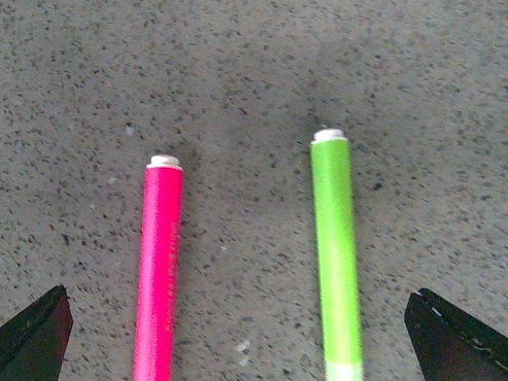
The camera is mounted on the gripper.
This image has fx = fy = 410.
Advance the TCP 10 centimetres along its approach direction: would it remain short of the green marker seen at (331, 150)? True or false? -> false
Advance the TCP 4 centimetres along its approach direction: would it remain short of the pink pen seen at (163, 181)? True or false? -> true
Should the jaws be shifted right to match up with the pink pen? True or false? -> false
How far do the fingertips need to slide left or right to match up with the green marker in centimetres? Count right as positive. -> 4.6
